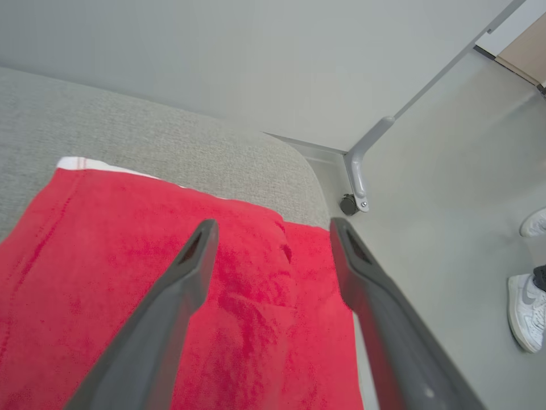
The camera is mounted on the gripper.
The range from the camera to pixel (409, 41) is 22.6 in.
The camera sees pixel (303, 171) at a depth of 14.1 in.
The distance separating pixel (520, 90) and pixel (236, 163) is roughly 146.3 in.
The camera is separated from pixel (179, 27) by 19.6 in.
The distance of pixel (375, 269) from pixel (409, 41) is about 26.0 in.
